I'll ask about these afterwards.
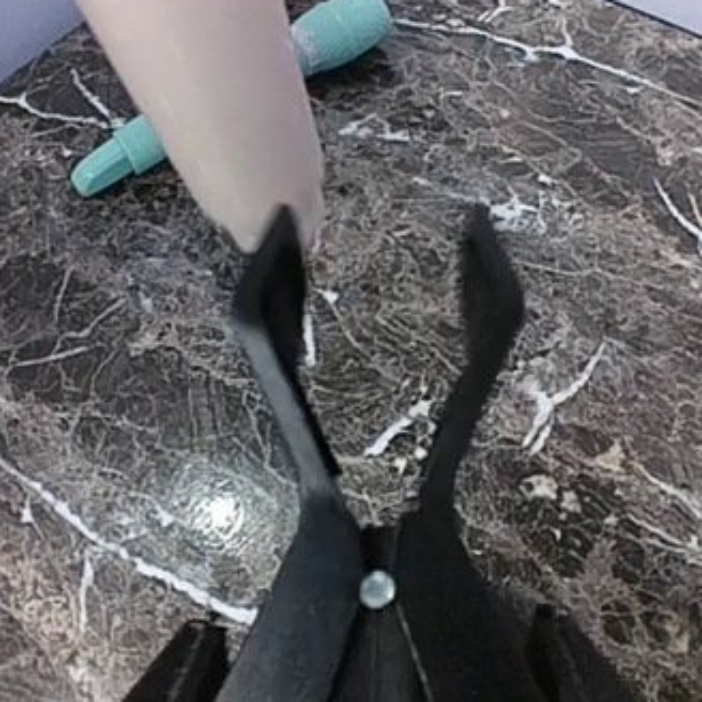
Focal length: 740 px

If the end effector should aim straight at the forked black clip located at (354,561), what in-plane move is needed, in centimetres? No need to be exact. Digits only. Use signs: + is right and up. [+0, +2]
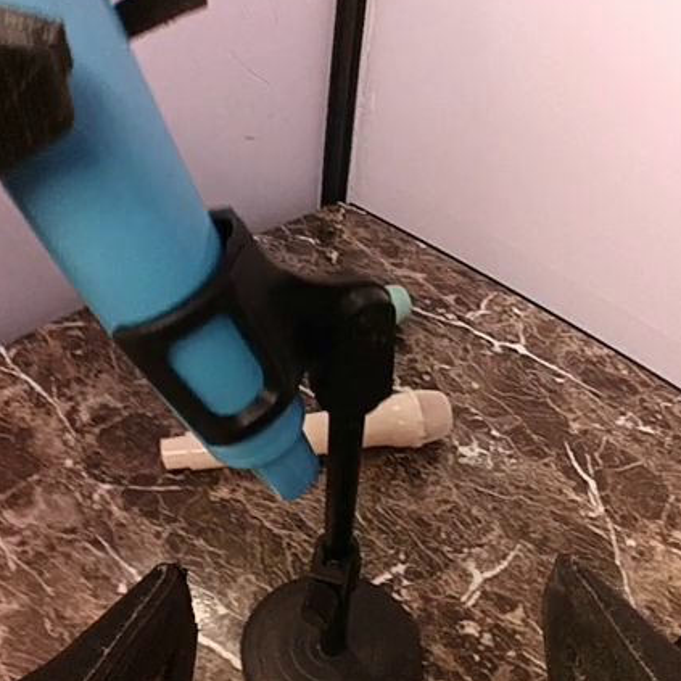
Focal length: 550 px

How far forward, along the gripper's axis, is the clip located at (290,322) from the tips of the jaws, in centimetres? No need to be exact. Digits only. 6
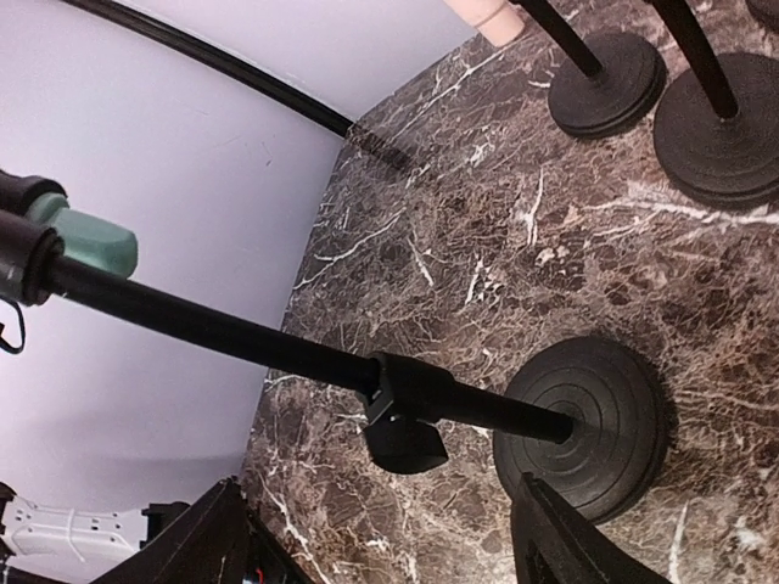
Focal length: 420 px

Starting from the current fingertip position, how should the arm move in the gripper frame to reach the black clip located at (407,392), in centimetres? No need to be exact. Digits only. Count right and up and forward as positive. [+1, +0, +4]
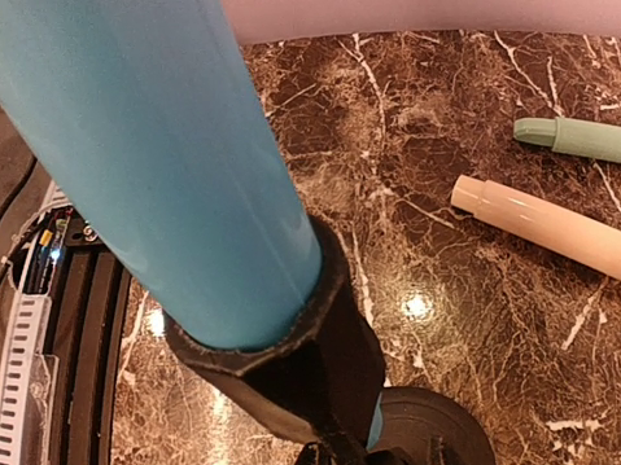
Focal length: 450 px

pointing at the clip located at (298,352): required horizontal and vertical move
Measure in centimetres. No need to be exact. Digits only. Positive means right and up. [-1, +4]
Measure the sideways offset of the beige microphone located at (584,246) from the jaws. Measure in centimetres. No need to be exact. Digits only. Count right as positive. +15
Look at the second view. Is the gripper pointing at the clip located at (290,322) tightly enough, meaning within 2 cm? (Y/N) N
